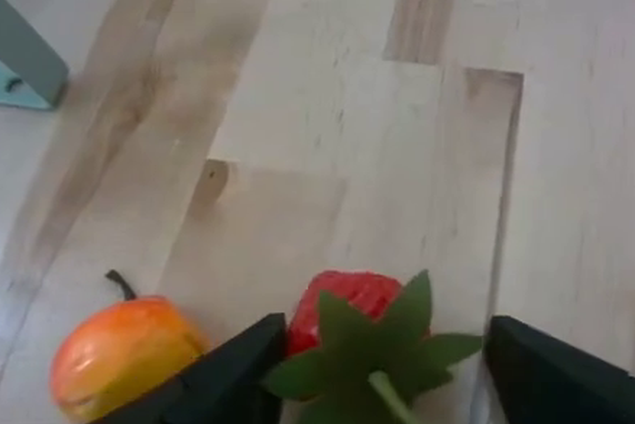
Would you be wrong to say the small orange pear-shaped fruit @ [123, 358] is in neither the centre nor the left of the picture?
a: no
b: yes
b

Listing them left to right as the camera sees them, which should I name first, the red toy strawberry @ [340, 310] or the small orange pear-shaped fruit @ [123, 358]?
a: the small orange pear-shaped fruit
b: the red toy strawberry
a

